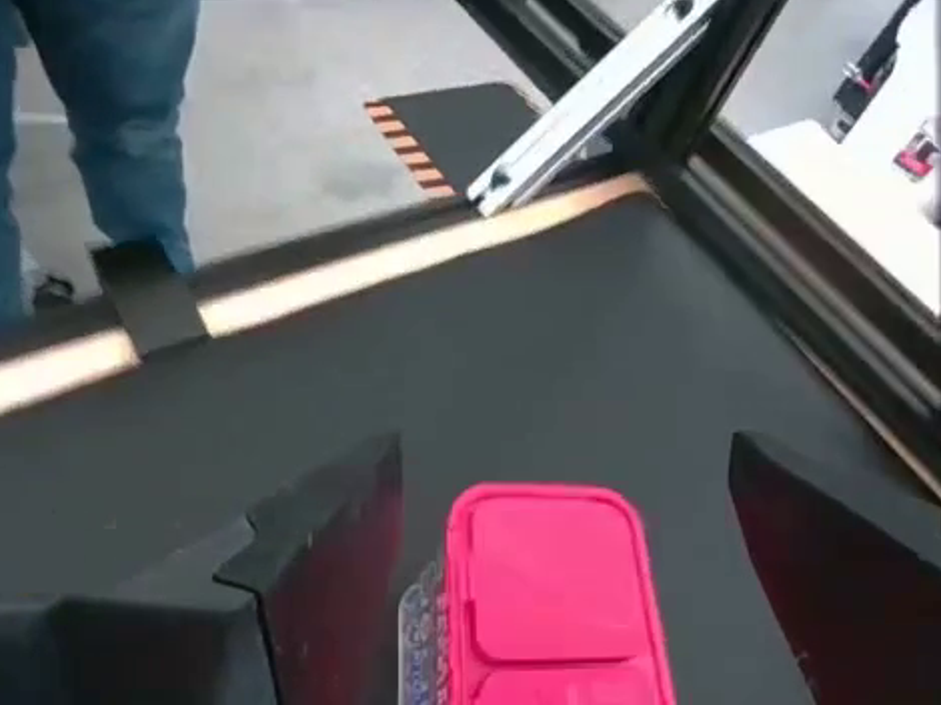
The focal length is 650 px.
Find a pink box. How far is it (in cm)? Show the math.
Location: (541, 583)
Edges: (443, 593), (655, 593)
Apparent size = 655 - 443 = 212 px
Physical size ≈ 4.7 cm
Distance = focal length · physical size / apparent size = 650 · 4.7 / 212 = 14.4 cm
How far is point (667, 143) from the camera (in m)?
0.37
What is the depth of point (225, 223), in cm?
129.7
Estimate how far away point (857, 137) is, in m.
1.90
